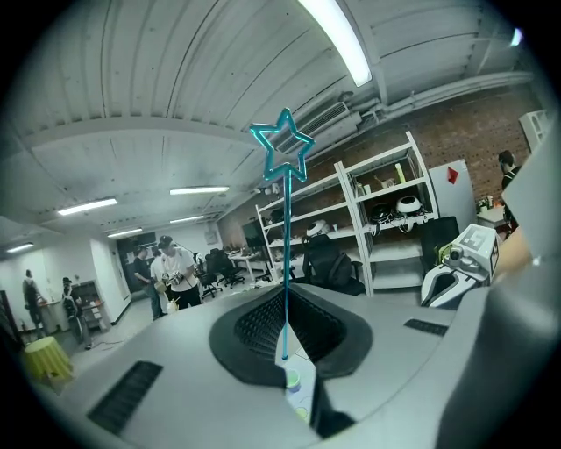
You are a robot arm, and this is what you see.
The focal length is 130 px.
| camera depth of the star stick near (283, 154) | 2.42 m |
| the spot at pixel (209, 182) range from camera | 3.10 m |
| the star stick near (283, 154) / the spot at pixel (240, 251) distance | 3.93 m |
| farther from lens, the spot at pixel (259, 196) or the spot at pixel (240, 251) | the spot at pixel (240, 251) |
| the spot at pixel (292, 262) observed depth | 2.69 m |
